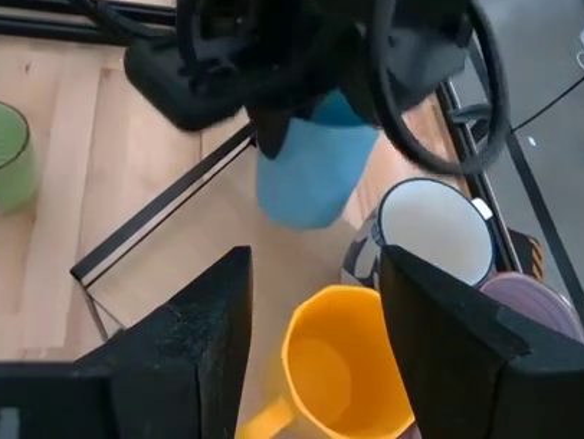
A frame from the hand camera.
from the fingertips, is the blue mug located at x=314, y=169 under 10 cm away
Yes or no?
No.
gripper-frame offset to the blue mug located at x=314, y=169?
Right 1.4 cm; down 4.5 cm; forward 19.7 cm.
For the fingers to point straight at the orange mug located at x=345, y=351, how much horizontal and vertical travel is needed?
Right 4.0 cm; down 18.1 cm.
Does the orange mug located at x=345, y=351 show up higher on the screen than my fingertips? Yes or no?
No.
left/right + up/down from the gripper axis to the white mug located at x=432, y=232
Right 9.6 cm; down 8.8 cm.
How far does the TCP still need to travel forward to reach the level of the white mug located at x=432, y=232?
19.1 cm.
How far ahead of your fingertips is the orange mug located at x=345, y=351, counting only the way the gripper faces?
18.1 cm.
